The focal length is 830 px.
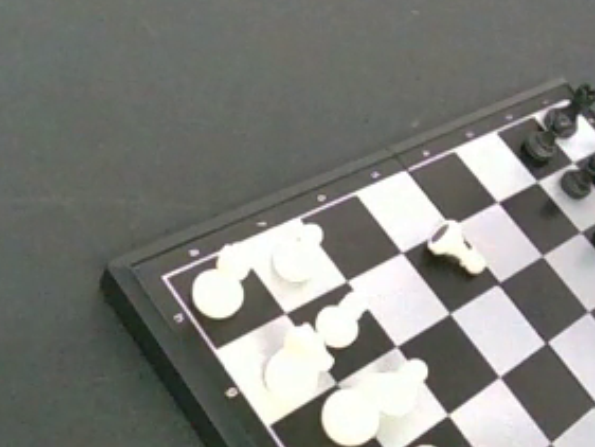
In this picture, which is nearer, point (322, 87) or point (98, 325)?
point (98, 325)

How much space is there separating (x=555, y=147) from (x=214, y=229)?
7.52 inches

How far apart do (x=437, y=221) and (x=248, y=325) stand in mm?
105

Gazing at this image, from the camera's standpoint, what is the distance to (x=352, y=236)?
33.2 centimetres

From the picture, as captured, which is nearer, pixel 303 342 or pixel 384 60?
pixel 303 342

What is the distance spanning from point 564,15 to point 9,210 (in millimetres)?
366

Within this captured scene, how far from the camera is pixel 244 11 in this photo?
16.20 inches

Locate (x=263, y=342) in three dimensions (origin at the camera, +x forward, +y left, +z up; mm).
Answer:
(290, 12, -42)

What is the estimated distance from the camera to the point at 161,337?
278 mm

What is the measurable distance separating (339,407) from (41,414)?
3.83 inches

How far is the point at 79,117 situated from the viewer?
1.112ft

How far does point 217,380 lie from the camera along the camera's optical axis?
275 mm

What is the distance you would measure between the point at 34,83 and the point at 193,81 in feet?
0.221

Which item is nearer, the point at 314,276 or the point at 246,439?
the point at 246,439

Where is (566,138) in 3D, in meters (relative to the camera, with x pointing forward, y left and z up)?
(0.419, -0.136, 0.042)

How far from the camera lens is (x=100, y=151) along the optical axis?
33.3cm

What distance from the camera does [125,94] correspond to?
354 mm

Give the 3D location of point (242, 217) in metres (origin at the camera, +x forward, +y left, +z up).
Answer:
(0.319, 0.021, 0.002)

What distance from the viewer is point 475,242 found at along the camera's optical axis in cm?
35.4

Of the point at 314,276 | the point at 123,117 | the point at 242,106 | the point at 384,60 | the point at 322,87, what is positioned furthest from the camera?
the point at 384,60

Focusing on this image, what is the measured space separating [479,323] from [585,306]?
0.194 ft

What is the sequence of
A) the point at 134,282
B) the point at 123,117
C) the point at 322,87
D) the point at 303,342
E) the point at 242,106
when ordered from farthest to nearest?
1. the point at 322,87
2. the point at 242,106
3. the point at 123,117
4. the point at 134,282
5. the point at 303,342

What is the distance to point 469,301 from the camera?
0.333 m
